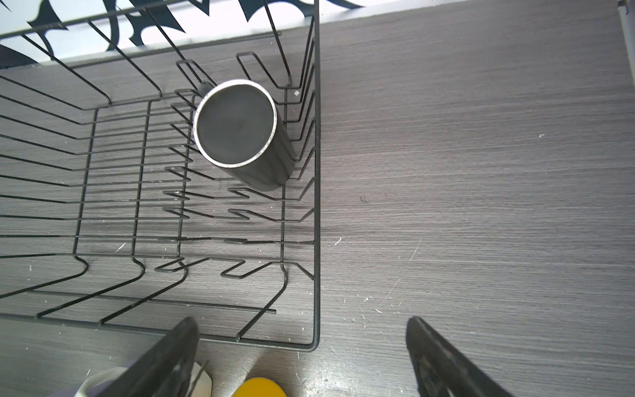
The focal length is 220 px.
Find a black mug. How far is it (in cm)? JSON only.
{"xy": [241, 138], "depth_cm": 20.3}
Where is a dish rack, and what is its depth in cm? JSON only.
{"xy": [120, 205], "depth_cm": 35.7}
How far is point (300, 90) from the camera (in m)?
0.342
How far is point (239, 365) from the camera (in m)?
0.290
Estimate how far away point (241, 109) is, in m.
0.206
